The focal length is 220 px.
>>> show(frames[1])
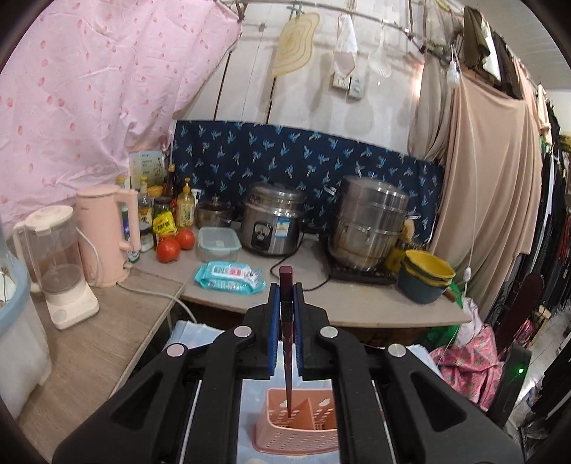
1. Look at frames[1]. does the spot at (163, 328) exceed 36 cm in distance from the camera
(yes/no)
Yes.
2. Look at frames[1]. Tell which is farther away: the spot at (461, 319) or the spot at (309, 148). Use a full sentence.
Comparing the spot at (309, 148) and the spot at (461, 319), the more distant object is the spot at (309, 148).
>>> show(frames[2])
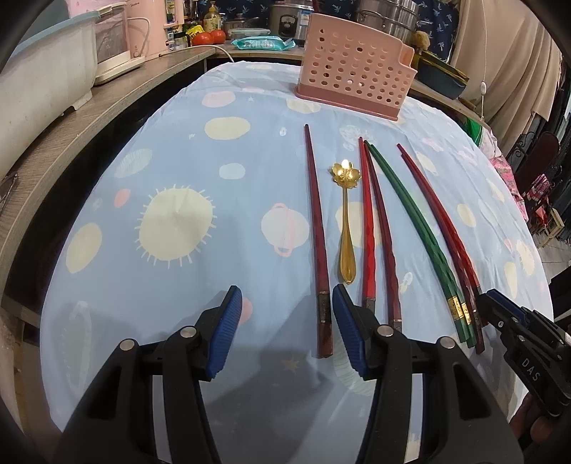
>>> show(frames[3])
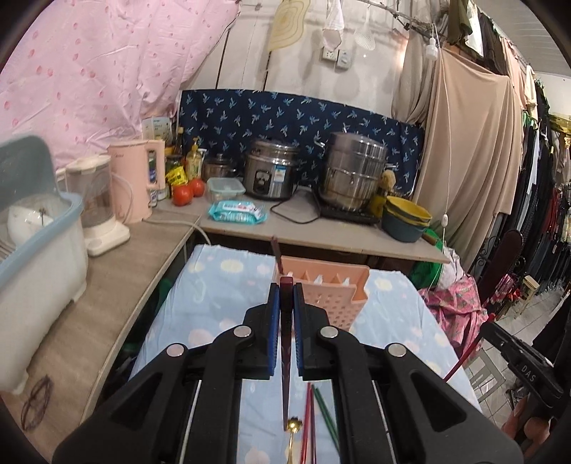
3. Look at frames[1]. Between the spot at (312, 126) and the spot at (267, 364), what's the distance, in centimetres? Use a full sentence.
The segment joining the spot at (312, 126) and the spot at (267, 364) has a length of 113.4 cm.
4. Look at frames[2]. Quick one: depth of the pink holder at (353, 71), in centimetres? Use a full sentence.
The distance from the camera to the pink holder at (353, 71) is 25.2 cm.
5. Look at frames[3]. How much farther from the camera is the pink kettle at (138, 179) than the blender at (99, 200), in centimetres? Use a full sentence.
The distance from the camera to the pink kettle at (138, 179) exceeds that to the blender at (99, 200) by 10.8 cm.
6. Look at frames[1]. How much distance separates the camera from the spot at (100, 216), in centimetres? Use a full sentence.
The range from the camera to the spot at (100, 216) is 36.5 cm.
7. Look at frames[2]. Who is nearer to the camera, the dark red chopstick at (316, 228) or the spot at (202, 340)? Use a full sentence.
Between the dark red chopstick at (316, 228) and the spot at (202, 340), the one that comes first in depth is the spot at (202, 340).
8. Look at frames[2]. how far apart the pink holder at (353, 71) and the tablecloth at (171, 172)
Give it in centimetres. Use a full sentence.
Going straight from the pink holder at (353, 71) to the tablecloth at (171, 172) covers 28.5 cm.
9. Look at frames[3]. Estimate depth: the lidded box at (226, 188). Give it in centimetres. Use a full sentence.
The range from the camera to the lidded box at (226, 188) is 84.0 cm.
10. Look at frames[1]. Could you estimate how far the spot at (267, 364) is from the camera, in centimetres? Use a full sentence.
The estimated depth of the spot at (267, 364) from the camera is 6.5 cm.
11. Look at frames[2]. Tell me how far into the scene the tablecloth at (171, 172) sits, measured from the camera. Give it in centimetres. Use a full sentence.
The distance between the camera and the tablecloth at (171, 172) comes out to 17.5 cm.
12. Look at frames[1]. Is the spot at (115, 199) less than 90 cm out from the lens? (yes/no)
Yes.
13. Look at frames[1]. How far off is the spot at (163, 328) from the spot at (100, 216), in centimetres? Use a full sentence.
A string stretched from the spot at (100, 216) to the spot at (163, 328) would measure 31.7 cm.
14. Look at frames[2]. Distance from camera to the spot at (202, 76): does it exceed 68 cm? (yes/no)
No.
